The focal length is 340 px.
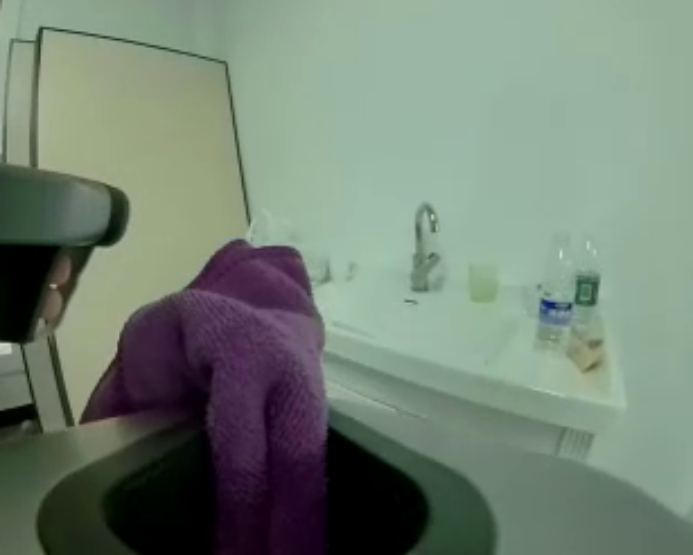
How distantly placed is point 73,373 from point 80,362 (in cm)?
4.9

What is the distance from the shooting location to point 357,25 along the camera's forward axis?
1054mm

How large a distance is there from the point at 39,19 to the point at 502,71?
1.951m

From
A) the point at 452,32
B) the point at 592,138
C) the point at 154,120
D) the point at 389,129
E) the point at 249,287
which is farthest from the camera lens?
the point at 154,120

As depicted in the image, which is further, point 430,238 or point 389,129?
point 389,129

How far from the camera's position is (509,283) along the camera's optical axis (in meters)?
0.969

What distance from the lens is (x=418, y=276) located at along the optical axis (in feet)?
3.362

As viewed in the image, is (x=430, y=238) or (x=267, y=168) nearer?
(x=430, y=238)

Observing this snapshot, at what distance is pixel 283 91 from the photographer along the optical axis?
4.346ft

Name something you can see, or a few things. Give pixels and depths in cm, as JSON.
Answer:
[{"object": "cloth", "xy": [249, 402], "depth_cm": 8.0}]

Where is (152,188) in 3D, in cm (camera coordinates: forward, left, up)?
(123.5, 80.1, 36.1)

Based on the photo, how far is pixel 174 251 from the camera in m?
1.324

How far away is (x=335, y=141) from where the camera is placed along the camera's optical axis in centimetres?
122.4

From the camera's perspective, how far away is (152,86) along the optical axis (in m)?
1.202

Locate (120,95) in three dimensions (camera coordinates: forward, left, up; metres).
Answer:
(1.097, 0.926, 0.749)

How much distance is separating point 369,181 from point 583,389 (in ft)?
2.955

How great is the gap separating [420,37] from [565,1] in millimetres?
445

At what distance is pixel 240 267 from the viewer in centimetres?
11.0
